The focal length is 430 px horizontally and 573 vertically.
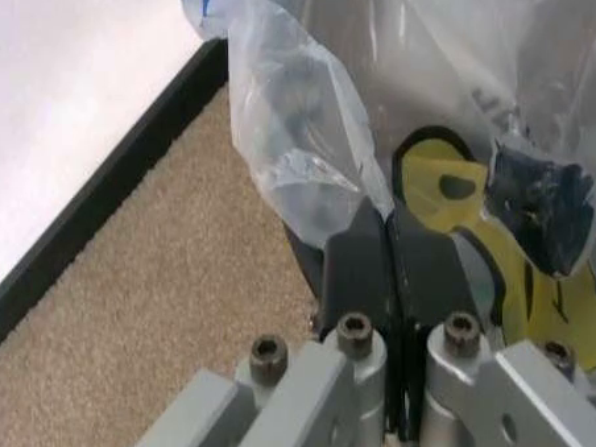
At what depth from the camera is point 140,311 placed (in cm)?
49.6

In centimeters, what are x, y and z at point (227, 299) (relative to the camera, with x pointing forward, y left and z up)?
(45.8, 7.2, -6.0)

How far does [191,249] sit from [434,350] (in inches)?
16.78

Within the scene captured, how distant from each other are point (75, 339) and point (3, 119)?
20.6 centimetres

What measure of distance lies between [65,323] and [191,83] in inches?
10.24

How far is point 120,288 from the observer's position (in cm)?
51.3

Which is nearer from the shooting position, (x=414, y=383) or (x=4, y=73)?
(x=414, y=383)

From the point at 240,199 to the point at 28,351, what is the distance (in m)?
0.30

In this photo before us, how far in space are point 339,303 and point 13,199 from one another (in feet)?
1.55

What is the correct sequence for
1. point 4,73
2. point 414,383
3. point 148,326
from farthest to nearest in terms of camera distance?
point 148,326 → point 4,73 → point 414,383

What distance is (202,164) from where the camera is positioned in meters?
0.51

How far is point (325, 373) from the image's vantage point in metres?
0.08

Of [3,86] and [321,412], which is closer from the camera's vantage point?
[321,412]

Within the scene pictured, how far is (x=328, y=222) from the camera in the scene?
0.14m

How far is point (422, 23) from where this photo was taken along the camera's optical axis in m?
0.19

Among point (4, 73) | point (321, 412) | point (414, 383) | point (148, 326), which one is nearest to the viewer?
point (321, 412)

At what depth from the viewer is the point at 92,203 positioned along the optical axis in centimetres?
52.1

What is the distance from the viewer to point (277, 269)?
0.45 meters

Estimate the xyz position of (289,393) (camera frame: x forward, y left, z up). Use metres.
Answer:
(0.075, 0.001, -0.022)

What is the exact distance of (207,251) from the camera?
48.0 centimetres

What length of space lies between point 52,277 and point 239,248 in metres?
0.25

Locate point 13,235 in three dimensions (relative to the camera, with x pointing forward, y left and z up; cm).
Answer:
(49.4, 30.5, -1.0)

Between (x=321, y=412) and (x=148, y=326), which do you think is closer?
(x=321, y=412)
